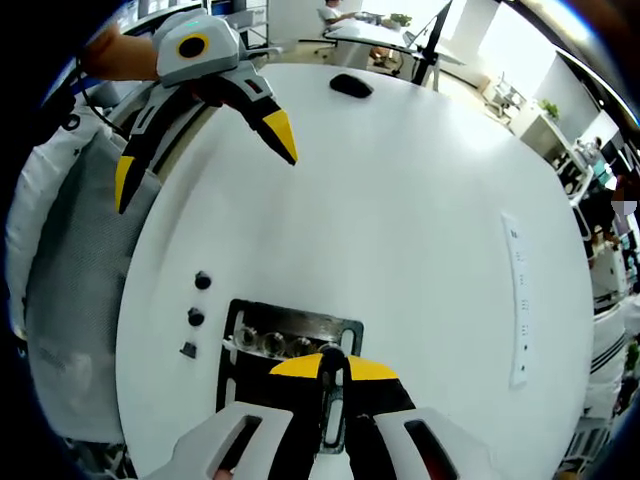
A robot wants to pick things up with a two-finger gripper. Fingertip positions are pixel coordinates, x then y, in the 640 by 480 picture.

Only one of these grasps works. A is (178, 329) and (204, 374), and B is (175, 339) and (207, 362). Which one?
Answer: B

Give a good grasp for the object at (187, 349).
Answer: [[179, 344], [203, 357]]

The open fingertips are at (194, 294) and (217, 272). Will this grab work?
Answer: Yes

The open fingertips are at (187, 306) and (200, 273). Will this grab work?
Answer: No

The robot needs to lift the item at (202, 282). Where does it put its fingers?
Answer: [[196, 298], [211, 265]]

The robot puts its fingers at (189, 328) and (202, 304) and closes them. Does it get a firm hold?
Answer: Yes

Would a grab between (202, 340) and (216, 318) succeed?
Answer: No

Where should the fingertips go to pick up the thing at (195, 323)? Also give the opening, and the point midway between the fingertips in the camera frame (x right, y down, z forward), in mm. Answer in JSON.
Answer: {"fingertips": [[194, 335], [198, 298]], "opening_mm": 41, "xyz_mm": [-143, 64, 188]}

